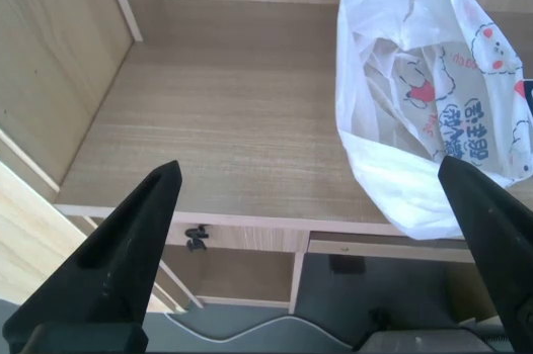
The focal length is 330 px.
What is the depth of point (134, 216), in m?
0.098
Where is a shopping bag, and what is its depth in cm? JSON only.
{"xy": [420, 107], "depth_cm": 49.9}
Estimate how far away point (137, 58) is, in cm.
55.9
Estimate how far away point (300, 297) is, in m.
1.045
